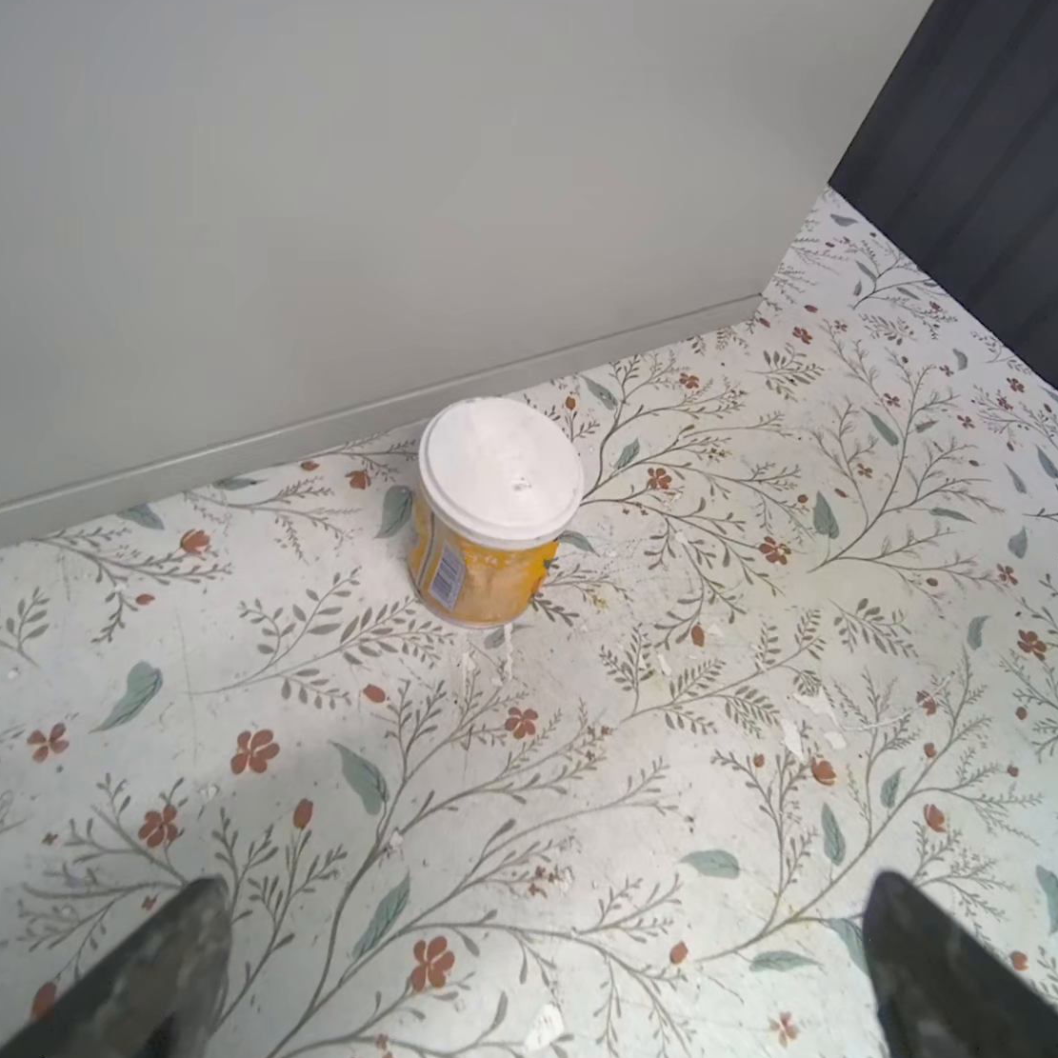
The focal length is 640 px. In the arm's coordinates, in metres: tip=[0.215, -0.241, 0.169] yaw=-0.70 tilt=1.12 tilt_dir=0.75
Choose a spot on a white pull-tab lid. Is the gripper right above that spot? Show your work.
White pull-tab lid: at (500, 463)
Where the gripper would land: (425, 995)
Error right in the picture ~ 0.005 m
Error up in the picture ~ 0.156 m
Picture right, in the arm's axes = (cos(yaw), sin(yaw)) = (cos(-0.70), sin(-0.70)) = (0.765, -0.644)
Picture up, in the arm's axes = (-sin(yaw), cos(yaw)) = (0.644, 0.765)
Move = error right * picture right + error up * picture up = 0.005 * (0.765, -0.644) + 0.156 * (0.644, 0.765) = (0.104, 0.116) m
Goal = tip + move = (0.215, -0.241) + (0.104, 0.116) = (0.319, -0.125) m
Length of the move = sqrt(0.104**2 + 0.116**2) = 0.156 m
Lined up (within 0.02 m)? 0.156 >= 0.02, so no
